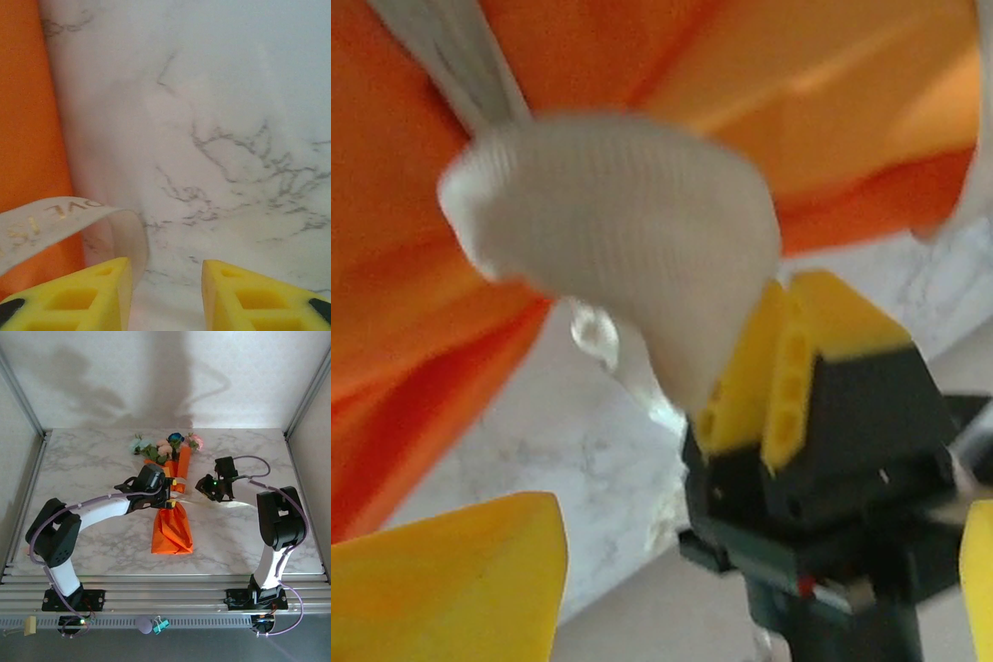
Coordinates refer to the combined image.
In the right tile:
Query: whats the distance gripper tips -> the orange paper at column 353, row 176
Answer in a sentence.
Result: The straight-line distance between the gripper tips and the orange paper at column 353, row 176 is 6.8 centimeters.
